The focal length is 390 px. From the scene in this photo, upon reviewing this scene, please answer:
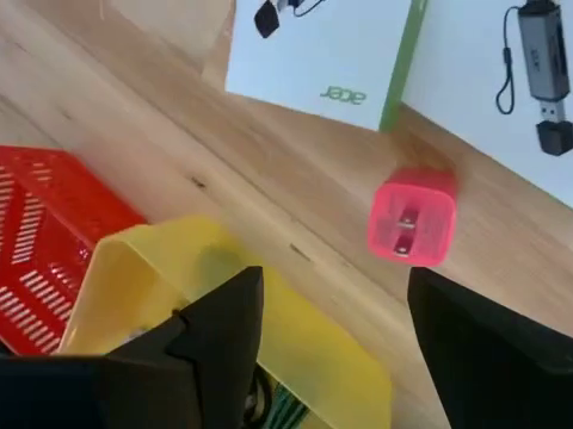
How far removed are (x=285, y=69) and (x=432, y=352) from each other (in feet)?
0.43

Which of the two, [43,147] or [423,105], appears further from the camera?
[43,147]

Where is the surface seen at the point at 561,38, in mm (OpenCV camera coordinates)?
(99, -63, 133)

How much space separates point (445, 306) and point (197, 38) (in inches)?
7.74

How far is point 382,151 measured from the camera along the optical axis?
19.1cm

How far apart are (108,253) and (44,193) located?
0.06 m

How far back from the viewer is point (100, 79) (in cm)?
25.5

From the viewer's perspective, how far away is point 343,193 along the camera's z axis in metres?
0.21

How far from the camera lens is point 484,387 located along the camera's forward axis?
0.223 feet

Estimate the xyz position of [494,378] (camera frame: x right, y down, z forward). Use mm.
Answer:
(36, 28, 65)

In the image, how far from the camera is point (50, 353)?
0.30 m

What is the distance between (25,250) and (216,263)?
0.21m

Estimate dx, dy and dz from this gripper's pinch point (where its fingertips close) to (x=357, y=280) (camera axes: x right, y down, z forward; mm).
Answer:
(26, 18, 111)

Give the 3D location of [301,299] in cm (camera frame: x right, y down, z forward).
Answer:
(0.9, 5.2, 23.7)

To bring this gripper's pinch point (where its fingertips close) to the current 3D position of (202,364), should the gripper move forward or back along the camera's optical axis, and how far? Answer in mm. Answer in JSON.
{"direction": "back", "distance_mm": 48}

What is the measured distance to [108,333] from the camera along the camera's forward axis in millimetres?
287

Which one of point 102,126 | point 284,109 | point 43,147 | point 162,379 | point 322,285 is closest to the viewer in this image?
point 162,379

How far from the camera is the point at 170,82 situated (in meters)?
0.23

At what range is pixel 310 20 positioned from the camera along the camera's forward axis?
158 mm

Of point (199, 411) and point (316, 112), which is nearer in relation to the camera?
point (199, 411)

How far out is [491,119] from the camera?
0.15m

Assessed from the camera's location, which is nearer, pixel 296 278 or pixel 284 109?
pixel 284 109

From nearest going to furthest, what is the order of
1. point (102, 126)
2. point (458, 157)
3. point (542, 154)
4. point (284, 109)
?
point (542, 154) → point (458, 157) → point (284, 109) → point (102, 126)

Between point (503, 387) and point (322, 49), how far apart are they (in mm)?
138

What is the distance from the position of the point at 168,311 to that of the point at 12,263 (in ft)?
0.49

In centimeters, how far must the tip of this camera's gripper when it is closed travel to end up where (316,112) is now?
8.5

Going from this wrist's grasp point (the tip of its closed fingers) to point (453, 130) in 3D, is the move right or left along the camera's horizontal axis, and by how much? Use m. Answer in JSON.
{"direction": "right", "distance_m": 0.055}
